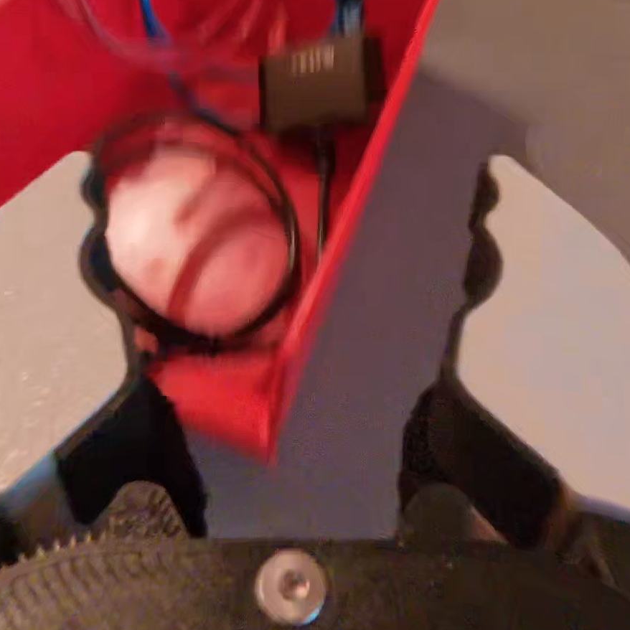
- Distance (the spot at (468, 548), the spot at (367, 366)) (inches): 9
- the spot at (334, 57) to the spot at (364, 370) dist (inches): 6
- dist the spot at (295, 31) to the spot at (160, 506) (inches): 15
- camera range to the spot at (295, 31) (inches): 14
- the spot at (364, 370) range from camera (inches): 11
